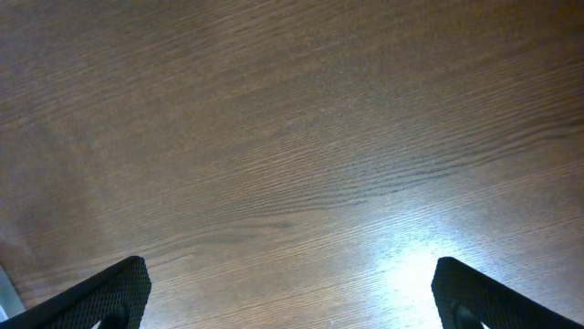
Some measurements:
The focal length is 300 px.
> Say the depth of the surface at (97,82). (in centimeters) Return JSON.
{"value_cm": 27.3}
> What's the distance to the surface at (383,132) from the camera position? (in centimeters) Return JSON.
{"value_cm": 27.3}
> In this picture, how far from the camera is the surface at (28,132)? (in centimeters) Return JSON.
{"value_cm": 28.4}
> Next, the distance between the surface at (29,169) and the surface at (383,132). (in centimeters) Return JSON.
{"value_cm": 34.6}
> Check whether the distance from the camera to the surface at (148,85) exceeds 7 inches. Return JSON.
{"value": true}
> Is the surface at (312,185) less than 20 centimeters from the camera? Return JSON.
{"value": false}
